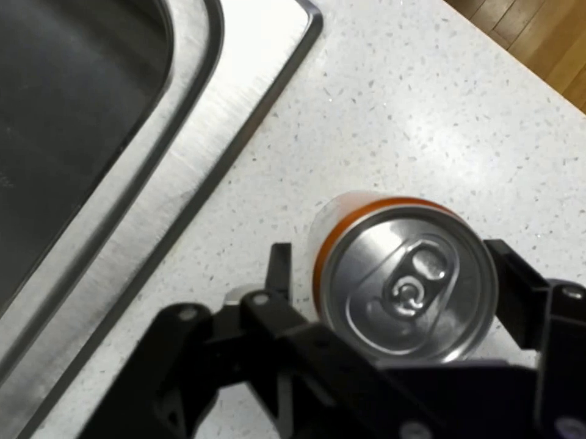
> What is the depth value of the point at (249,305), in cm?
11.9 cm
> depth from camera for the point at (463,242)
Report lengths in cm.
14.5 cm
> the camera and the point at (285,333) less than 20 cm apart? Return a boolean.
True
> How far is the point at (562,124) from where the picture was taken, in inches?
10.0 in
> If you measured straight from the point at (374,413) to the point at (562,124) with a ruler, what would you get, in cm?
24.6 cm
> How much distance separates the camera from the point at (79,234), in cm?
23.4 cm
